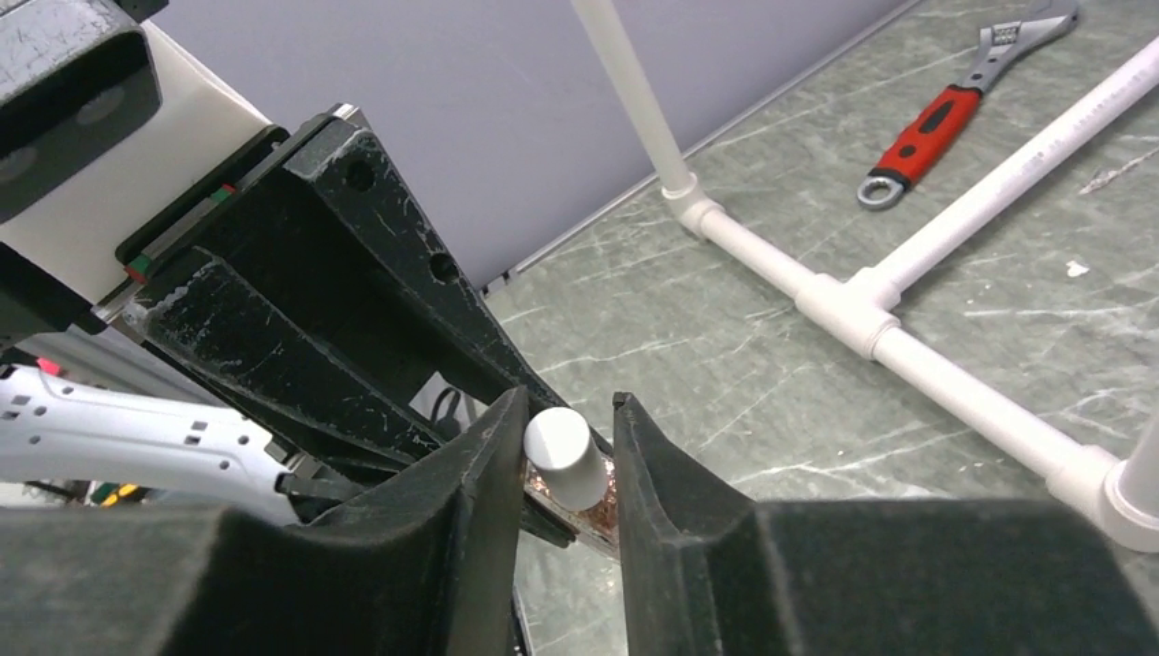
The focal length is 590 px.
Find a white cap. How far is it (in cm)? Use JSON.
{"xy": [561, 450], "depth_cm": 13.4}
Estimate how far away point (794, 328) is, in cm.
44.7
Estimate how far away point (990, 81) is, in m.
0.482
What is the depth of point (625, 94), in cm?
45.4
